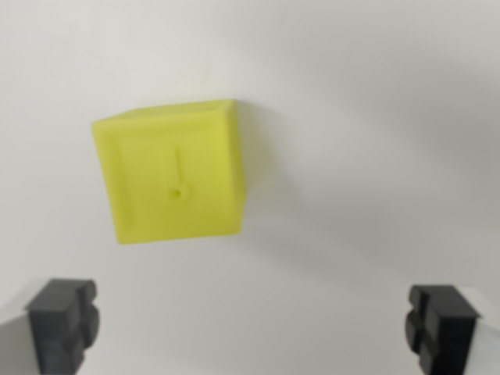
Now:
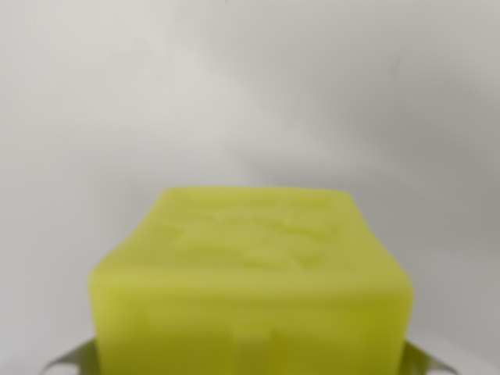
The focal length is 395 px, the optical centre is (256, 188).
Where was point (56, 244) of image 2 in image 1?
[30, 208]
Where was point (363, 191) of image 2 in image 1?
[278, 128]
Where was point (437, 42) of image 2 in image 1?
out of view
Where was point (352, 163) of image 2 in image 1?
[264, 105]
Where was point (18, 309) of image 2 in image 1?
[8, 269]
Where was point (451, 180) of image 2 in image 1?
[350, 108]
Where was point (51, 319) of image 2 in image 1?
[36, 274]
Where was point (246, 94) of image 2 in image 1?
[164, 57]
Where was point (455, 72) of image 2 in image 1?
[334, 14]
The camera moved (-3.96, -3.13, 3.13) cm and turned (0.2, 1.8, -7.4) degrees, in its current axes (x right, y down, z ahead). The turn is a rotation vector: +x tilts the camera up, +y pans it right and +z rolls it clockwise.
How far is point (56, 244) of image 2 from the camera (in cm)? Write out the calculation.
Same point in image 1: (30, 208)
Lens distortion: small
Without the rotation = (30, 208) rotated by (-0.2, -1.8, 7.4) degrees = (12, 179)
Disparity in y = 179 − 244 = -65 px
Pixels from centre = 179 − 188 = -9 px
Depth = (focal length × move down − pixels from centre × move ahead) ÷ disparity = (395 × (-3.13) − (-9) × 3.13) ÷ (-65) = (-1236.35 − (-28.17)) ÷ (-65) = -1208.18 ÷ (-65) = 18.6 cm
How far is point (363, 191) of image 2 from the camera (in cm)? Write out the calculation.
Same point in image 1: (278, 128)
Lens distortion: small
Without the rotation = (278, 128) rotated by (-0.2, -1.8, 7.4) degrees = (273, 132)
Disparity in x = 273 − 363 = -90 px
Pixels from centre = 273 − 256 = 17 px
Depth = (focal length × move right − pixels from centre × move ahead) ÷ disparity = (395 × (-3.96) − 17 × 3.13) ÷ (-90) = (-1564.2 − 53.21) ÷ (-90) = -1617.41 ÷ (-90) = 18.0 cm
